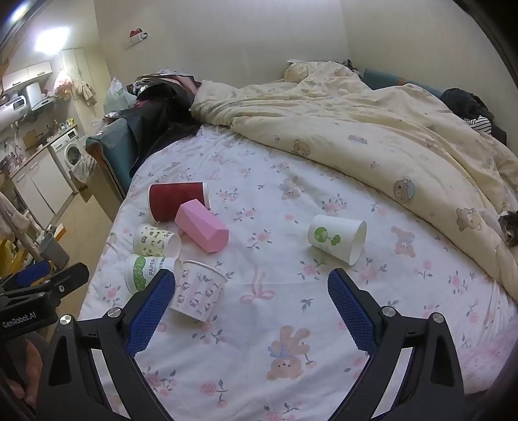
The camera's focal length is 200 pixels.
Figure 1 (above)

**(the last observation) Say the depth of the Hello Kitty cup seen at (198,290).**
Approximately 23.4 cm

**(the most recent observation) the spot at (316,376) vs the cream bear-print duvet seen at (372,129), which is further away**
The cream bear-print duvet seen at (372,129)

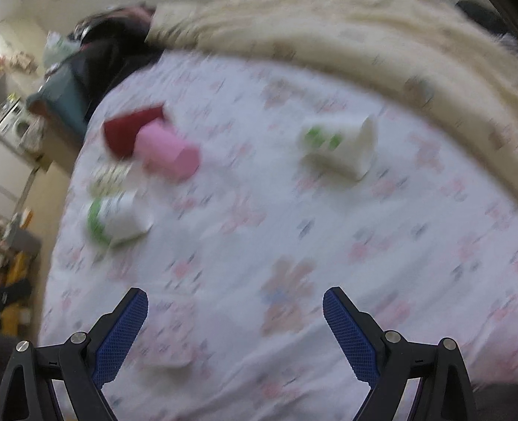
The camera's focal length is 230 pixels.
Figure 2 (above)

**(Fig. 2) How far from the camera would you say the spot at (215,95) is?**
Approximately 41.3 cm

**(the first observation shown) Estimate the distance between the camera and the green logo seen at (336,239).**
Approximately 26.4 cm

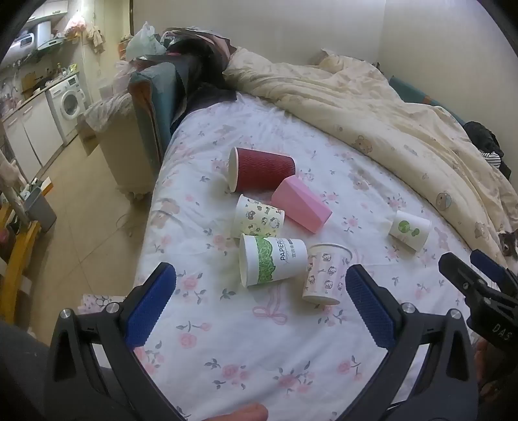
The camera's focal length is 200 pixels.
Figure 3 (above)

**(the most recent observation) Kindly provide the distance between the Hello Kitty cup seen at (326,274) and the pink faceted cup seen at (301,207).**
Approximately 12.2 cm

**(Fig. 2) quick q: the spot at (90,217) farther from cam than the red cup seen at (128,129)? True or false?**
False

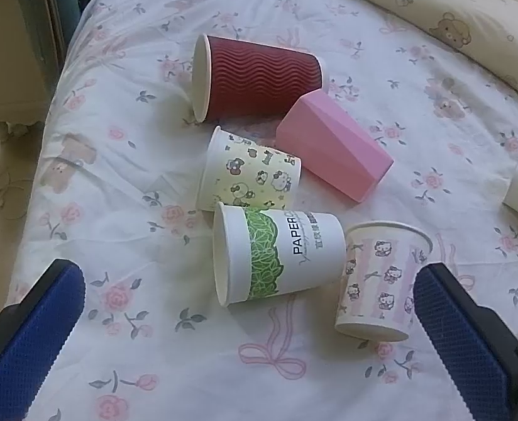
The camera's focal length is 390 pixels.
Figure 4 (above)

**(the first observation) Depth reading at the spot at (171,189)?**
Approximately 39.0 cm

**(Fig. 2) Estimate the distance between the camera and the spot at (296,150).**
Approximately 29.7 cm

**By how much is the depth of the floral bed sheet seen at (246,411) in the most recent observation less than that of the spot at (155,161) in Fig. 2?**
6.5 cm

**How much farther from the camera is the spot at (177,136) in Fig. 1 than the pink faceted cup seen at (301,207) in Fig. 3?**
50.4 cm

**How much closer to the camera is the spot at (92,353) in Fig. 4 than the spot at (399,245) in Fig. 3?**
9.6 cm

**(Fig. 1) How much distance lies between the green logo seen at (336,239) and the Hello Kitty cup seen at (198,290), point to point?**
Approximately 20.0 cm

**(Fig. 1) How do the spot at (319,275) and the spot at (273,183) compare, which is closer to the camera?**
The spot at (319,275)

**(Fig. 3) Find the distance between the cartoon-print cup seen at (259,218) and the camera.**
Approximately 27.9 cm

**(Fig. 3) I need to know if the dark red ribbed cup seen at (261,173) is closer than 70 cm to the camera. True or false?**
True

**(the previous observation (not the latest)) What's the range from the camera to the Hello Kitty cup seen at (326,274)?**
Approximately 22.8 cm

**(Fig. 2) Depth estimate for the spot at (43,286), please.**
Approximately 84.5 cm

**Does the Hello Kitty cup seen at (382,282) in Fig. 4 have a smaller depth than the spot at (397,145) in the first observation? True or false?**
True

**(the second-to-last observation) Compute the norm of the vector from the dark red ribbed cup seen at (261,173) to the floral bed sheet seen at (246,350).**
Approximately 27.7 cm

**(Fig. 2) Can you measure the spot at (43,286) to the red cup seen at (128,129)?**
Approximately 132.8 cm

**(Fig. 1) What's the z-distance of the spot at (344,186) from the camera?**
Approximately 39.5 cm

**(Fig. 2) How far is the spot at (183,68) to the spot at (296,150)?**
Approximately 45.8 cm

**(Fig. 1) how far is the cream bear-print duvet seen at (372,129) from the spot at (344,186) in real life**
Approximately 24.5 cm

